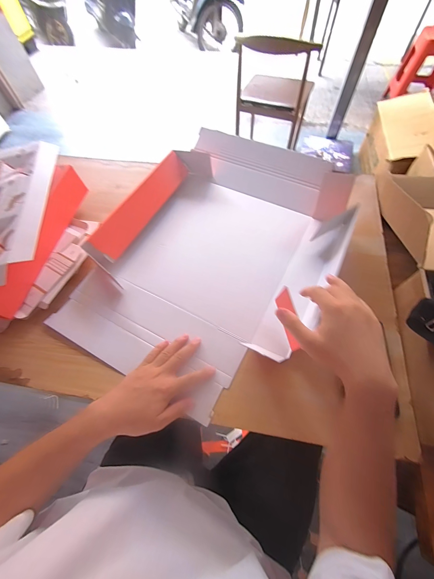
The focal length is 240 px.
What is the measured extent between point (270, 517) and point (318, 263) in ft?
1.631

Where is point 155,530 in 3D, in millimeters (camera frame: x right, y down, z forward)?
(-83, 326, 331)

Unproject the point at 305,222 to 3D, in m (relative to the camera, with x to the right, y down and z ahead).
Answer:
(0.201, -0.152, 0.553)

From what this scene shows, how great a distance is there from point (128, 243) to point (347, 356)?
0.467 meters

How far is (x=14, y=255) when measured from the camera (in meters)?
0.415

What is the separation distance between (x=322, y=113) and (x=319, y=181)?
2157 millimetres

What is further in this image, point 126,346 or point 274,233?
point 274,233

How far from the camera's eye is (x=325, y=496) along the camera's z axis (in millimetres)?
327

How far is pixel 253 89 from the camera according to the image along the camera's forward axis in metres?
1.525

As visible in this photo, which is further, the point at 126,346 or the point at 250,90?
the point at 250,90

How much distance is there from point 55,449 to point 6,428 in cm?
104.0

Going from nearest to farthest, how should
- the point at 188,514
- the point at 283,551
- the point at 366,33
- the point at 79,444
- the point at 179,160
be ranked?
the point at 79,444 → the point at 188,514 → the point at 283,551 → the point at 179,160 → the point at 366,33

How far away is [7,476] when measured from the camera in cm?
33.0

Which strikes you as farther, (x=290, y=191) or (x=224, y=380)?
(x=290, y=191)

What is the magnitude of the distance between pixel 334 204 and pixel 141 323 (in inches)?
18.38

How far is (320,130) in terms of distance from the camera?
2.006m

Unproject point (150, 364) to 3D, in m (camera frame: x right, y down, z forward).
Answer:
(-0.110, 0.125, 0.406)

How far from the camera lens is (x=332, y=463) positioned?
1.047 feet

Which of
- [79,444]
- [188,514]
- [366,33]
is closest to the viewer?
[79,444]

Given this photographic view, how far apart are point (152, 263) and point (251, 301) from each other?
0.742 ft

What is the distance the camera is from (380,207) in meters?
0.538

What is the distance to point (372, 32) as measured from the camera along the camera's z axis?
1.378m

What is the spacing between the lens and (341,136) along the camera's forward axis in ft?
6.272
